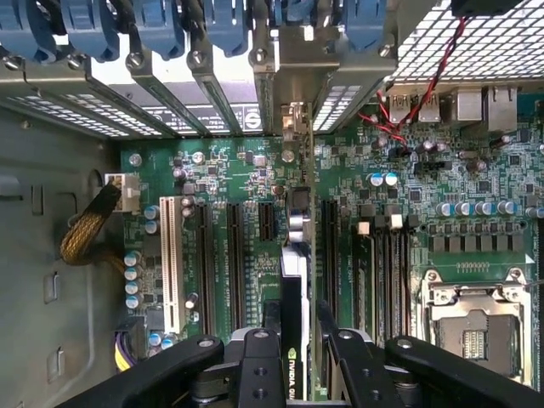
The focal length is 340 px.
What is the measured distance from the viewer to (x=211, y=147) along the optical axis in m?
0.217

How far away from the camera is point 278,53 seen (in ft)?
0.356

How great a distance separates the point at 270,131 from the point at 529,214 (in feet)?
0.583

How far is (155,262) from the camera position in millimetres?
219

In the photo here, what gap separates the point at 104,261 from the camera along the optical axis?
206mm

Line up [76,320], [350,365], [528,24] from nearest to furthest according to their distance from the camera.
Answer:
1. [350,365]
2. [528,24]
3. [76,320]

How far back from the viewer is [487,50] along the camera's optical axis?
0.142 meters

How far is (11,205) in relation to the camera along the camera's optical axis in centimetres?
13.8

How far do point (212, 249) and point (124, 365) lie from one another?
0.267ft

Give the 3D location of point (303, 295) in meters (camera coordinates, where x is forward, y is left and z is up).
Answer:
(0.145, -0.013, -0.038)

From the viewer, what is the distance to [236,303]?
8.63 inches

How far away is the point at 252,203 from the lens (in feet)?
0.713

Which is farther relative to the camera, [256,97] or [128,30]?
[256,97]

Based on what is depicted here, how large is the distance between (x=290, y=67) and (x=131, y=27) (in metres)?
0.050

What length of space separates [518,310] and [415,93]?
0.157 m

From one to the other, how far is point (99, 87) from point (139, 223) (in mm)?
114

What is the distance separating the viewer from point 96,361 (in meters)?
0.197

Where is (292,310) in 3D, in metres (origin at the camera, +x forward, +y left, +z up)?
(0.146, -0.009, -0.045)

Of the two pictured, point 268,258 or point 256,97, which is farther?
point 268,258

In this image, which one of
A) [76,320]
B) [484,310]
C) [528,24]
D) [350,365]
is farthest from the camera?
[484,310]

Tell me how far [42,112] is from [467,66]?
0.196m

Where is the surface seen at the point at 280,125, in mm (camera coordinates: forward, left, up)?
(189, -5, 46)

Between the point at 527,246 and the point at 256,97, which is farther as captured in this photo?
the point at 527,246
